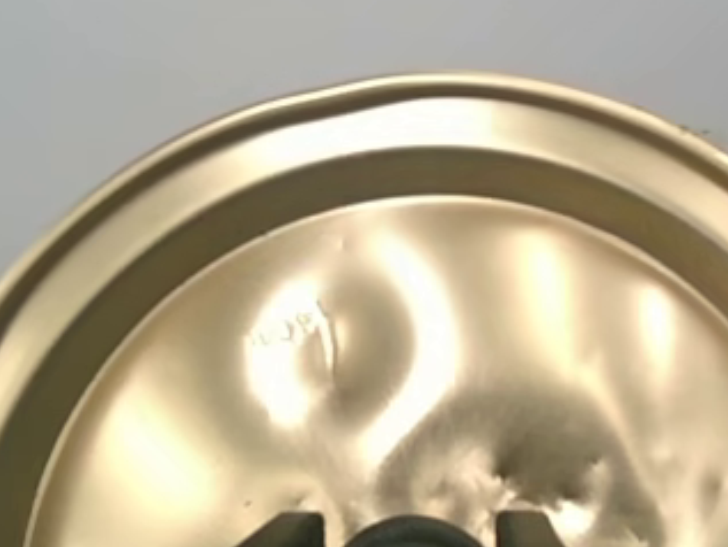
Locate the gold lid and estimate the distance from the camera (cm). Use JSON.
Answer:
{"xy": [423, 444], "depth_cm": 14.2}

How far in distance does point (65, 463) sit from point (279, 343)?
4.1 cm

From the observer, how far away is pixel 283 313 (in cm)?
15.1

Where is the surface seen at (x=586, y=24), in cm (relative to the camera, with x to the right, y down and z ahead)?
(9.6, -10.7, 38.0)

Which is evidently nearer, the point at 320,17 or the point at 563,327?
the point at 563,327

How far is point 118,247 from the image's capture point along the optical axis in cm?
15.2

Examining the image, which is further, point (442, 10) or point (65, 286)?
point (442, 10)

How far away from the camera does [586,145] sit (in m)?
0.139

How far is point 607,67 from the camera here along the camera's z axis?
385mm

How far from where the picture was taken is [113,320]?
0.508 feet

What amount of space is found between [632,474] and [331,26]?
0.878 feet

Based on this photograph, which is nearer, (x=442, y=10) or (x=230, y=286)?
(x=230, y=286)

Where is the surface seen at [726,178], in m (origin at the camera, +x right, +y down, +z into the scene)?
(0.056, -0.015, 0.133)

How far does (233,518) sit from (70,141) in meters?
0.247

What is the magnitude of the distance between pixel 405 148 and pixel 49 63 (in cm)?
24.5

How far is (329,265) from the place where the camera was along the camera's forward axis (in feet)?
0.497

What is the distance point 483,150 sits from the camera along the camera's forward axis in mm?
142

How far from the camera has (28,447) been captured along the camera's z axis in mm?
153
